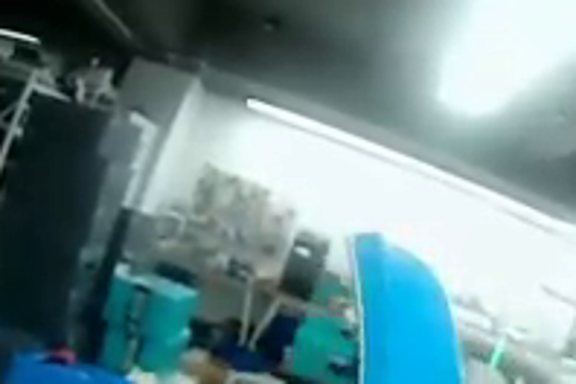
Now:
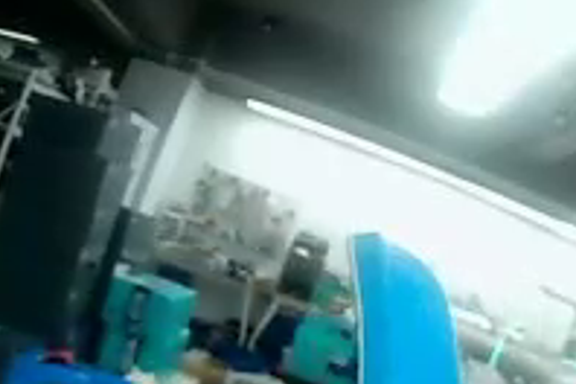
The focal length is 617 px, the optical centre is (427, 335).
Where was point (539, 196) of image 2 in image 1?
[540, 195]
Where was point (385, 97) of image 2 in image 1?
[385, 96]
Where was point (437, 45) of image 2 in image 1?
[438, 44]
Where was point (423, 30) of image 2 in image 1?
[423, 29]
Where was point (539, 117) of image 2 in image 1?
[539, 116]
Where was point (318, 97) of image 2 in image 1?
[319, 96]
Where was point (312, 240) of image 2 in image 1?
[313, 239]
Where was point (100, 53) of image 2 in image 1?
[101, 53]
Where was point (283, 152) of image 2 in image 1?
[284, 152]
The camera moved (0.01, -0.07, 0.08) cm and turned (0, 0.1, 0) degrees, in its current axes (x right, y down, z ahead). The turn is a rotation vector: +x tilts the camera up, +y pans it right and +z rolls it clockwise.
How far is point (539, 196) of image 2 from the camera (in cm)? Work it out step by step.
Same point in image 1: (540, 195)
Lens distortion: small
With the camera's turn undone = (540, 195) rotated by (0, -0.1, 0) degrees = (539, 195)
Disparity in y = 195 - 196 = -1 px, too small to triangulate
Depth ≈ 555.7 cm
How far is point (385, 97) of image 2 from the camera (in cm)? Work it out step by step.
Same point in image 1: (385, 96)
Lens distortion: too large to triangulate
Depth ≈ 553.0 cm
